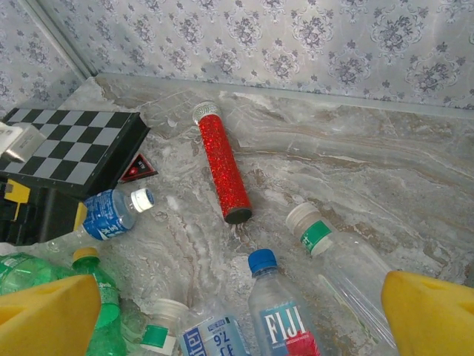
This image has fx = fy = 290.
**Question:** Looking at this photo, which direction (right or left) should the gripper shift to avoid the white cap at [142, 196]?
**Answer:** right

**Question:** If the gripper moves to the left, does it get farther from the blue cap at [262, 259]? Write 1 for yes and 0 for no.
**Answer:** 1

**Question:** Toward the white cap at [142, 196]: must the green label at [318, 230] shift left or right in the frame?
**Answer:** left

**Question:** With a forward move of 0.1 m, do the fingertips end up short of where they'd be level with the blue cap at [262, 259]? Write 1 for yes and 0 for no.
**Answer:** 1

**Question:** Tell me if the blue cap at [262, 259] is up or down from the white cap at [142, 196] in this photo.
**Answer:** down

